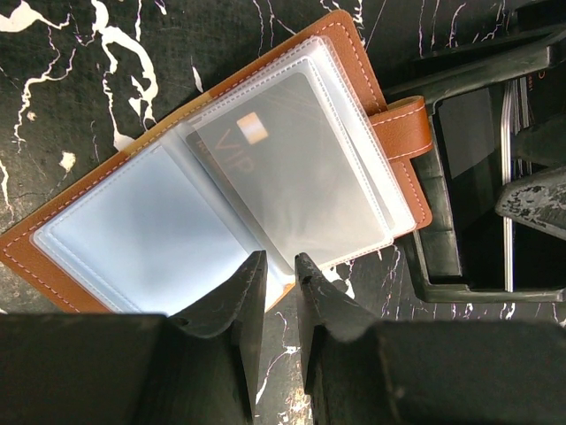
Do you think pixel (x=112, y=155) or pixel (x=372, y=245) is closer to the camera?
Pixel (x=112, y=155) and pixel (x=372, y=245) differ in depth, and the closer of them is pixel (x=112, y=155).
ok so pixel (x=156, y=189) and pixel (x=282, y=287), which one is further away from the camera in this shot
Of pixel (x=156, y=189) and pixel (x=282, y=287), the camera is farther from pixel (x=282, y=287).
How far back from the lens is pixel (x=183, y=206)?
The estimated depth of pixel (x=183, y=206) from the camera is 5.5 in.
